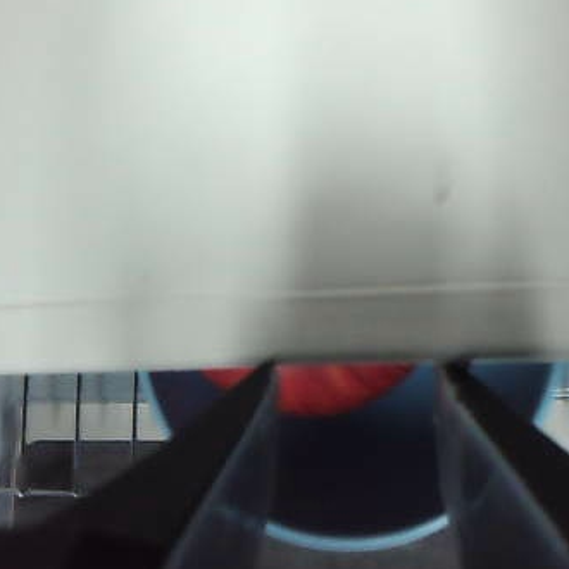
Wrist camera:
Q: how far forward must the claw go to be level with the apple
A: approx. 77mm
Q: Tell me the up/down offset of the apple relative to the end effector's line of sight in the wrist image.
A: 50mm down
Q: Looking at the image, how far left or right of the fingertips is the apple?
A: 15mm left
